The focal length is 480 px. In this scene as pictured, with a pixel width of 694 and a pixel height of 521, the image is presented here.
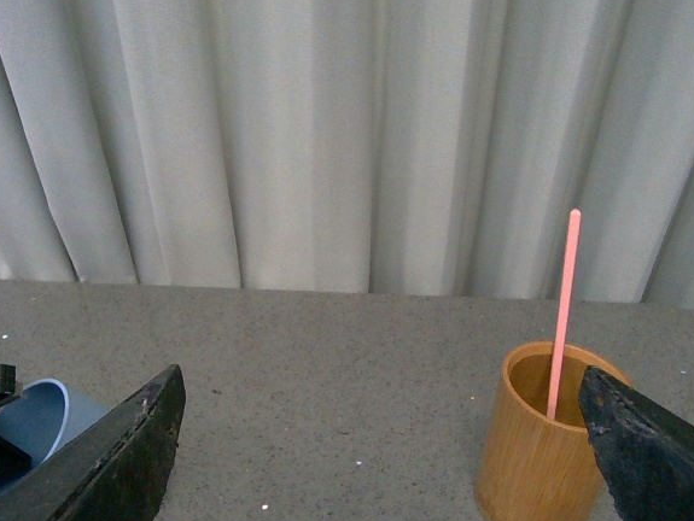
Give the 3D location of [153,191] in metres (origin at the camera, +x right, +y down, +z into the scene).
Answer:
(-0.230, -0.083, 0.567)

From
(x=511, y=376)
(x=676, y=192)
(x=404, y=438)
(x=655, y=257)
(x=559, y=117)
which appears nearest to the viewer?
(x=511, y=376)

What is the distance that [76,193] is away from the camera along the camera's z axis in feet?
1.86

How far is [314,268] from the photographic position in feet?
2.03

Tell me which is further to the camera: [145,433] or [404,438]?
[404,438]

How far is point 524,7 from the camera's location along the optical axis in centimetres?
50.0

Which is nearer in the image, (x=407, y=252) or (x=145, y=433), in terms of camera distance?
(x=145, y=433)

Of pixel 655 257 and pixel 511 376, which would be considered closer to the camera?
pixel 511 376

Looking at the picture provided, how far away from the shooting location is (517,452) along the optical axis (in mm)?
313

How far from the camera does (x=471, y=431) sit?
0.44 meters

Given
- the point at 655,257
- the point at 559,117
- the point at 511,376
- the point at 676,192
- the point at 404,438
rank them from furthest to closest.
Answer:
1. the point at 655,257
2. the point at 676,192
3. the point at 559,117
4. the point at 404,438
5. the point at 511,376

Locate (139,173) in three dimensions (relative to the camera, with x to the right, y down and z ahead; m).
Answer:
(-0.254, -0.107, 0.581)

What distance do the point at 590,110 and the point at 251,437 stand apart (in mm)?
497

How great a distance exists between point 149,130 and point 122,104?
0.176 ft

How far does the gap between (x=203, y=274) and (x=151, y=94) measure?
23.3 cm

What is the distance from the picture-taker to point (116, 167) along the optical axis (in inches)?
23.13

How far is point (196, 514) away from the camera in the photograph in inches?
14.29

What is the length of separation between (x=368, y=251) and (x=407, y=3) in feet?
0.94

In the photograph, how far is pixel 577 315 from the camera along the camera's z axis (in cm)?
60.3

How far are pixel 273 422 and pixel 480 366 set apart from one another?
22.8 cm

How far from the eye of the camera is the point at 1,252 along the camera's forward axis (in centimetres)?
63.5

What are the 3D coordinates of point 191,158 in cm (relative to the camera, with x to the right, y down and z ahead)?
(-17.8, -11.7, 54.7)

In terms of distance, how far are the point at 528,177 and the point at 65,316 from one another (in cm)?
58.3
